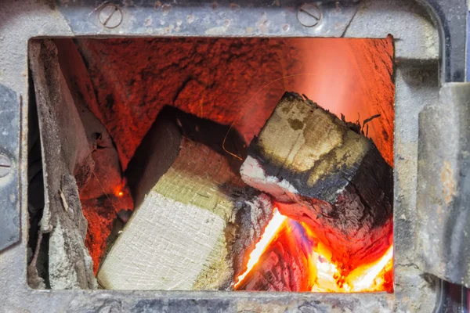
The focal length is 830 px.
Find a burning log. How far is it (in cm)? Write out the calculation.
Pixel: (325, 179)
Edges: (272, 115), (385, 251)
Span in pixels = √((385 - 272)² + (251 - 115)²) = 177 px
Physical span ≈ 13.0 cm
Distance from the camera = focal length · physical span / span in pixels = 830 · 13.0 / 177 = 61.0 cm
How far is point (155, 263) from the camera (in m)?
0.606
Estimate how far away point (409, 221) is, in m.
0.520
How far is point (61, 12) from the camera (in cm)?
50.5
